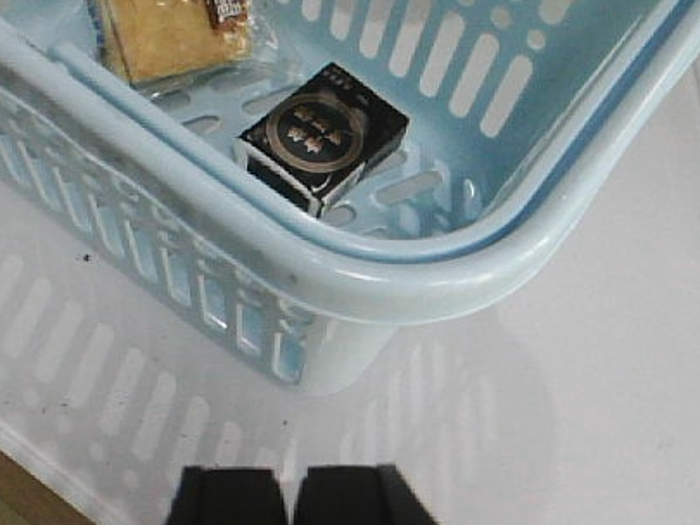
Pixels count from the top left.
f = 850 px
1. Could you check if the spot at pixel (x=45, y=356) is closer to the camera than 600 mm?
yes
2. depth from camera for the spot at pixel (x=569, y=472)
Answer in mm.
approximately 397 mm
3. For the spot at pixel (x=33, y=171) and the spot at pixel (x=341, y=304), whose distance to the camera is larger?
the spot at pixel (x=33, y=171)
4. Guess how far the spot at pixel (x=28, y=517) is from the lens. Answer in mm.
approximately 1115 mm
5. The spot at pixel (x=168, y=142) and the spot at pixel (x=483, y=427): which of them is farther from the lens?
the spot at pixel (x=483, y=427)
6. Estimate the true distance between the spot at pixel (x=569, y=472) and the spot at pixel (x=168, y=142). Answer in mm.
approximately 263 mm
